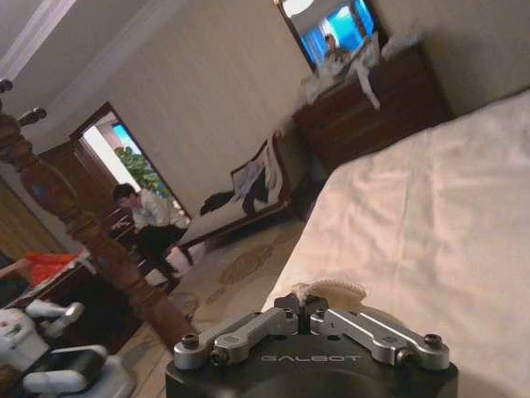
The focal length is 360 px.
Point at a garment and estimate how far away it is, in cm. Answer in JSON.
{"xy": [156, 212], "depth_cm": 384.5}
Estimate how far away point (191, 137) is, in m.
4.30
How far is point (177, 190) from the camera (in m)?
4.78
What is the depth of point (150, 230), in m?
3.84
